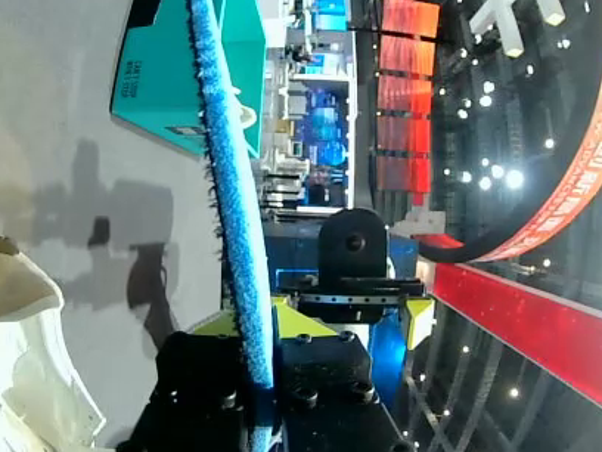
distance camera to the point at (471, 115) (metres)	5.83
lens-to-point at (325, 110) distance (metres)	6.99
the point at (286, 52) depth estimate (metres)	6.43
camera distance difference the point at (514, 136) vs the point at (143, 206) (metres)	4.15
